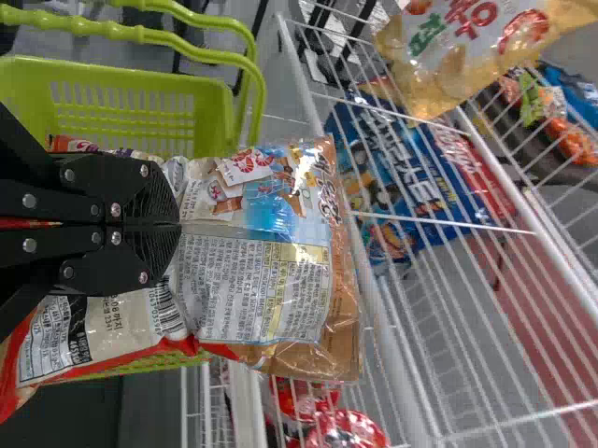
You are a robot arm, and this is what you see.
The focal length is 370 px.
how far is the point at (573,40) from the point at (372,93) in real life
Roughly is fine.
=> 164 centimetres.
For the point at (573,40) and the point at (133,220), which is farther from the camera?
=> The point at (573,40).
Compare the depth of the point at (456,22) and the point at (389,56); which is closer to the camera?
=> The point at (456,22).
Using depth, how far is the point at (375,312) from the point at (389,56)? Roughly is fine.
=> 39 centimetres.
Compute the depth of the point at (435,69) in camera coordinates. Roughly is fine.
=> 44 centimetres.
